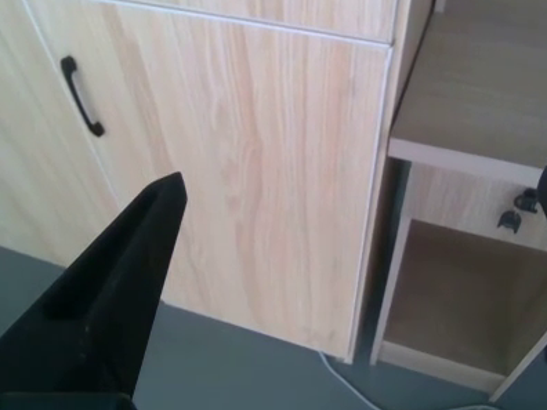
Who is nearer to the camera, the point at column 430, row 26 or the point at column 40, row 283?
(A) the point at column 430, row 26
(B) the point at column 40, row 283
(A)
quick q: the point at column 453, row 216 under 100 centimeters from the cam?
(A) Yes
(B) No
(A)
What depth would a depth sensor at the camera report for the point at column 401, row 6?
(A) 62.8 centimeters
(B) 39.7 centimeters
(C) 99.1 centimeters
(B)
